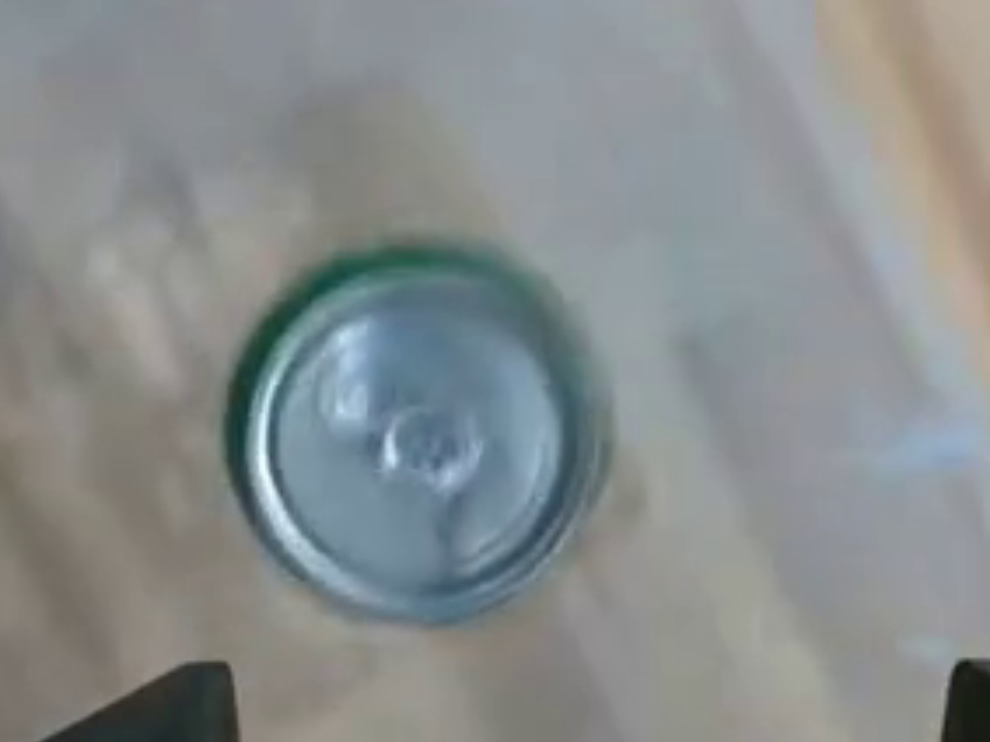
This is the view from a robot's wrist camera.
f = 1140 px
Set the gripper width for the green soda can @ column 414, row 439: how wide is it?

5.8 centimeters

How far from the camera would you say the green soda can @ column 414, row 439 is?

17.4 centimeters

